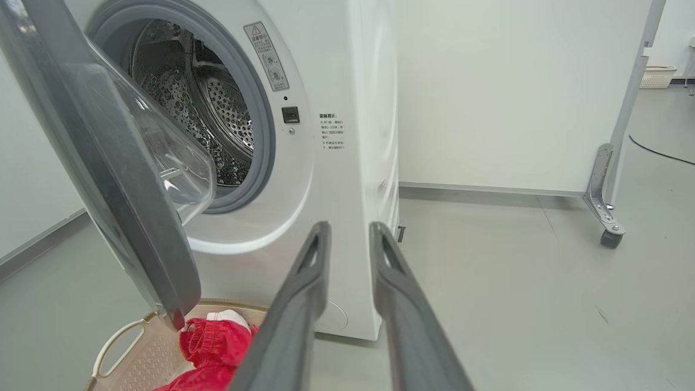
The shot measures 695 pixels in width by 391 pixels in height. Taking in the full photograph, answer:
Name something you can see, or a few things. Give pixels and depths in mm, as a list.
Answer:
- bare drum (219,108): 477 mm

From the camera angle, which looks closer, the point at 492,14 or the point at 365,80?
the point at 365,80

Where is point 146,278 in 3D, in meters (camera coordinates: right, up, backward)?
(-0.153, -0.063, -0.217)

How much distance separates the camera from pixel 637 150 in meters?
1.254

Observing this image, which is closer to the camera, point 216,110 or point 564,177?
point 216,110

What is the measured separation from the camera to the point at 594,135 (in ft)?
2.590

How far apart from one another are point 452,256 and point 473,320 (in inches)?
7.86

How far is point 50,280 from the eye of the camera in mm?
840

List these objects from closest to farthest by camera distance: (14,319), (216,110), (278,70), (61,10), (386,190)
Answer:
(61,10) → (278,70) → (216,110) → (386,190) → (14,319)

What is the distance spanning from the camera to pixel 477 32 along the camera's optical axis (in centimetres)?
73.8

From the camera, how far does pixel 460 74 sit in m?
0.796

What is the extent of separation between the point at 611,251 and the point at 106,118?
1015 millimetres

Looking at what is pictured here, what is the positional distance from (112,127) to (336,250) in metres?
0.325

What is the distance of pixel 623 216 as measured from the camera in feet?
2.866

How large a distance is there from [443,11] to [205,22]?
0.614m

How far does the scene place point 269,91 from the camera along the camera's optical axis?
36.7 centimetres

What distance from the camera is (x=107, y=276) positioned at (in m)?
0.837

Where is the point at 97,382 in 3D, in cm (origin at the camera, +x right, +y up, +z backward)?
(-36.5, -27.3, -39.8)
